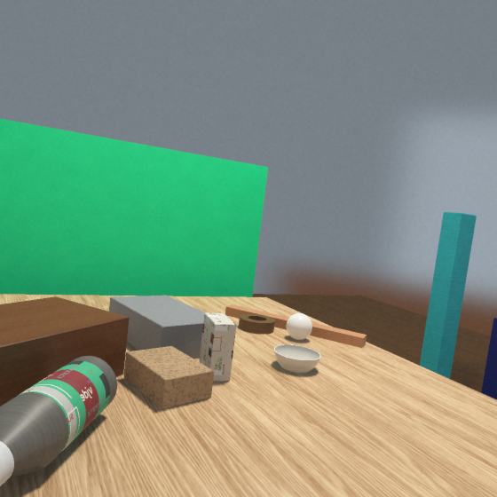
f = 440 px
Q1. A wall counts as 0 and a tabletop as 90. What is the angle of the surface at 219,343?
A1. 0°

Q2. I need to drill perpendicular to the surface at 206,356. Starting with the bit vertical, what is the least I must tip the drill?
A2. 90°

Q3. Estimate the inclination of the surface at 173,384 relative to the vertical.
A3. 0°

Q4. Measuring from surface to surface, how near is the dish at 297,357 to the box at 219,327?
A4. 7.5 centimeters

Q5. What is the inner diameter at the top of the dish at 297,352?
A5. 6.0 centimeters

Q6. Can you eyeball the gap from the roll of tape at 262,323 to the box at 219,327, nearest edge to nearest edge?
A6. 17.6 centimeters

